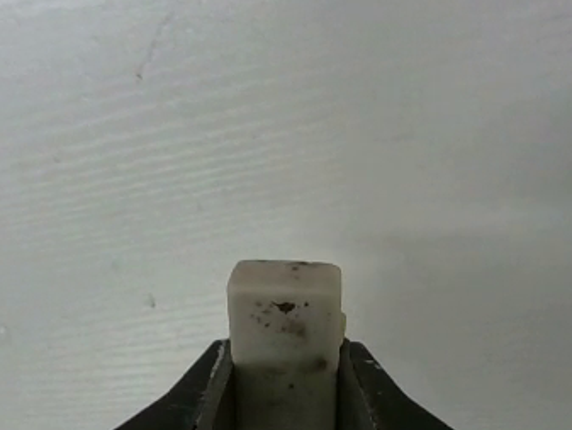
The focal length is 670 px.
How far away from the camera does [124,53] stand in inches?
7.48

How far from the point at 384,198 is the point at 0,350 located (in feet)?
0.444

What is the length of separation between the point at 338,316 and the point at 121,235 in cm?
10.2

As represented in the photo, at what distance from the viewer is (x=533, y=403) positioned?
0.659 ft

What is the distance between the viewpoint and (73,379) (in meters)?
0.219

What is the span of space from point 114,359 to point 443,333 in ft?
0.344

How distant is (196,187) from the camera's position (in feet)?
0.647

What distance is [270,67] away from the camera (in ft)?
0.611

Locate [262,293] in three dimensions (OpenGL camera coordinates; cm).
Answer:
(-0.4, -1.4, -12.0)

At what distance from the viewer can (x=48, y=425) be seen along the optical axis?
0.736ft

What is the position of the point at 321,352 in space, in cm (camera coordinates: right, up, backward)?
(0.7, -2.5, -12.2)

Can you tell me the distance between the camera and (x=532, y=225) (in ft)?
0.616

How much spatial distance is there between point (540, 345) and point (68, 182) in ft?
0.489

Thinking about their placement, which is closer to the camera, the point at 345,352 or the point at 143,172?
the point at 345,352

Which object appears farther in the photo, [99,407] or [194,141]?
[99,407]

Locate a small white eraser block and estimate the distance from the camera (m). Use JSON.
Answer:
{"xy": [287, 303], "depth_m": 0.120}

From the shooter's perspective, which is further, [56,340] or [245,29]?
[56,340]

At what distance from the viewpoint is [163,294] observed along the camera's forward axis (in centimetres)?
20.7
